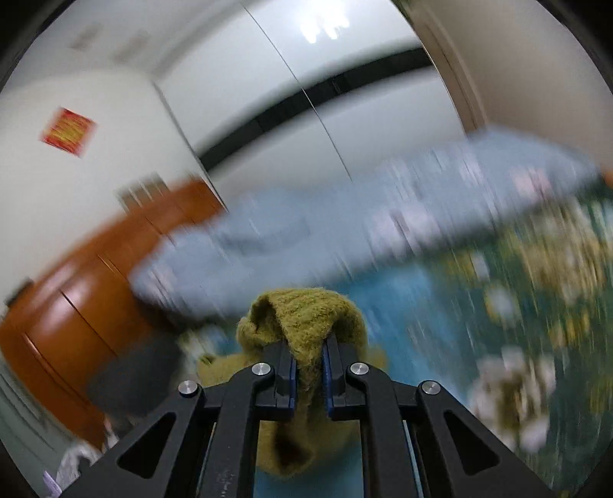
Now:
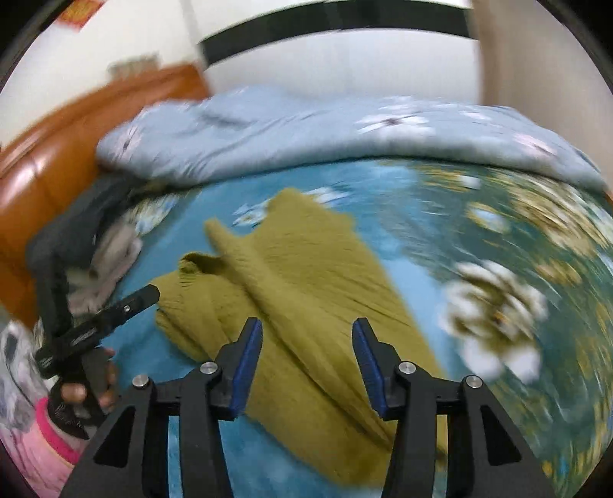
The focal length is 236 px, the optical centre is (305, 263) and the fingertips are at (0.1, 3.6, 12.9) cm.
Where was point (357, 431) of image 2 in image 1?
out of view
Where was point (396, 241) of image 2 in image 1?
[424, 357]
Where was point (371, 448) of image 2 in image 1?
out of view
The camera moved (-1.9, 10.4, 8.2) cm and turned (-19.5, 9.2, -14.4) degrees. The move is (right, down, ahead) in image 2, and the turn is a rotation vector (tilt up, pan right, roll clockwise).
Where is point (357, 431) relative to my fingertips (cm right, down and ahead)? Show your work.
Same point in image 1: out of view, so can't triangulate
Depth ≈ 13.8 cm
Right of the camera ≈ 3.8 cm
Down from the camera ≈ 12.4 cm
Offset = (right, down, depth) - fingertips = (3.8, 12.4, 13.8) - (0.1, 3.6, 12.9) = (3.7, 8.8, 0.9) cm
Between the fingers? no
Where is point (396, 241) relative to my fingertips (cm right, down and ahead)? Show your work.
Same point in image 1: (424, 357)
Lens distortion: too large to triangulate
Depth ≈ 32.4 cm
Right of the camera ≈ 13.2 cm
Down from the camera ≈ -3.2 cm
Offset = (right, down, depth) - fingertips = (13.2, -3.2, 32.4) - (0.1, 3.6, 12.9) = (13.1, -6.8, 19.5) cm
Between the fingers? no
